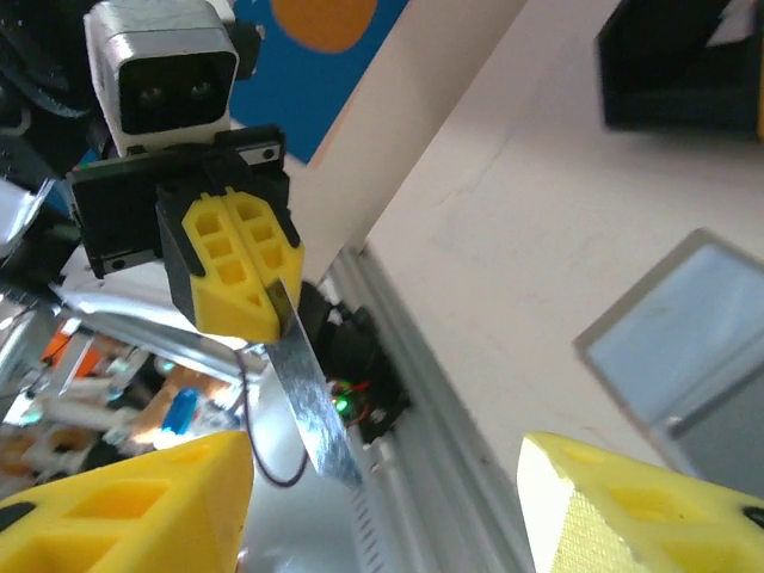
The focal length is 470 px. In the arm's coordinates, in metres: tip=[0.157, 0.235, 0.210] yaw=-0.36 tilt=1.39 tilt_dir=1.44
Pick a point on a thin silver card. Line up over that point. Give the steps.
Thin silver card: pixel (313, 412)
Spot straight below the gripper: below the picture
Offset right in the picture ≈ -0.078 m
Offset up in the picture ≈ 0.056 m
Picture right, in the arm's axes = (cos(yaw), sin(yaw)) = (cos(-0.36), sin(-0.36)) = (0.936, -0.352)
Picture up, in the arm's axes = (-sin(yaw), cos(yaw)) = (0.352, 0.936)
Move = offset right · picture right + offset up · picture up = -0.078 · (0.936, -0.352) + 0.056 · (0.352, 0.936) = (-0.053, 0.080) m
New position = tip + move = (0.157, 0.235) + (-0.053, 0.080) = (0.104, 0.315) m
Length of the move = √((-0.053)² + 0.080²) = 0.096 m
Already lined up (within 0.02 m)? 0.096 ≥ 0.02, so no
